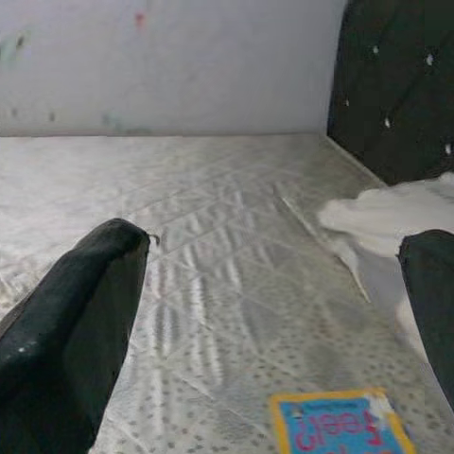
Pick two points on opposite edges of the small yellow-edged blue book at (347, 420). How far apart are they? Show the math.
Actual size ≈ 16.3 cm
Endpoints: (271, 420), (400, 420)
Size in pixels = 400 − 271 = 129 px
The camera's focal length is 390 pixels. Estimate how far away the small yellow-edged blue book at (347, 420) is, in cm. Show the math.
Distance from the camera = focal length × actual size ÷ size in pixels = 390 × 16.3 ÷ 129 = 49.3 cm
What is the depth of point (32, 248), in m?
0.757
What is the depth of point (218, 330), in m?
0.593
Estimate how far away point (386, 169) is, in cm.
110.5
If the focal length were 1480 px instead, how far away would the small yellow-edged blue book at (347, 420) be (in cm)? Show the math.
Distance from the camera = focal length × actual size ÷ size in pixels = 1480 × 16.3 ÷ 129 = 187.0 cm
